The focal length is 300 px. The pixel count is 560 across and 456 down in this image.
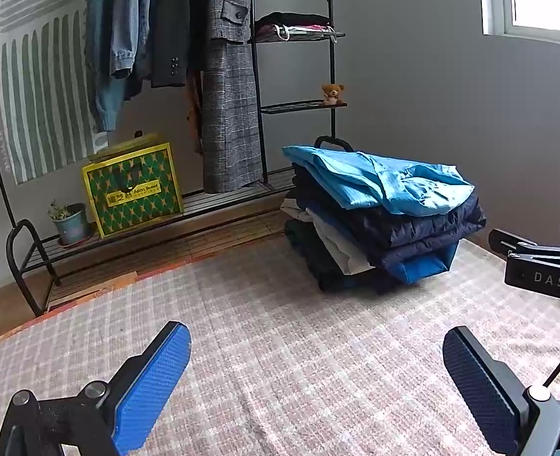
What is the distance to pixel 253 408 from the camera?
32.2 centimetres

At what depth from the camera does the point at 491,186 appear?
101.1cm

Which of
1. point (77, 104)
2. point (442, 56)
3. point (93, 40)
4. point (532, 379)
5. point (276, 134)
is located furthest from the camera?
point (276, 134)

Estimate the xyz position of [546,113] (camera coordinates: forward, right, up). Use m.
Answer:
(0.687, 0.893, 0.411)

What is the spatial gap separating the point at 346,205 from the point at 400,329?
0.21 metres

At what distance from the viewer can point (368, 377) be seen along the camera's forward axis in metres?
0.35

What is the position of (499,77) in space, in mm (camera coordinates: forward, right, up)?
(812, 796, 578)

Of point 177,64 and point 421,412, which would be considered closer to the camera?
point 421,412

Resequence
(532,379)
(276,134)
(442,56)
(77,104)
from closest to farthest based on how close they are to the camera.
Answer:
(532,379), (77,104), (442,56), (276,134)

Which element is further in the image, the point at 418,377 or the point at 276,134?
the point at 276,134

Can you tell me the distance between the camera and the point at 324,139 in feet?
4.50

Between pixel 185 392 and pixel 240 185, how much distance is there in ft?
2.58

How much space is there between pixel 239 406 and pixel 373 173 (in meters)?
0.43

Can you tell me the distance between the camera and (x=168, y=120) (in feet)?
3.79

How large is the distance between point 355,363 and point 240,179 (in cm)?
77.6

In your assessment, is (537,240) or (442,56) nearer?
(537,240)

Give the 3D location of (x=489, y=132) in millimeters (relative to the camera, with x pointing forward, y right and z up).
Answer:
(947, 808, 386)

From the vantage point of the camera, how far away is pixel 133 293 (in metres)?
0.56

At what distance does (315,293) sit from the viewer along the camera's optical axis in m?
0.52

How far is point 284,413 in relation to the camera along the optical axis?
31.4 centimetres

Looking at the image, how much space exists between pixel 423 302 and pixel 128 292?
568 mm

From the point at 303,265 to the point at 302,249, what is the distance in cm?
3.2

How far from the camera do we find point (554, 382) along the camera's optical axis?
10.06 inches
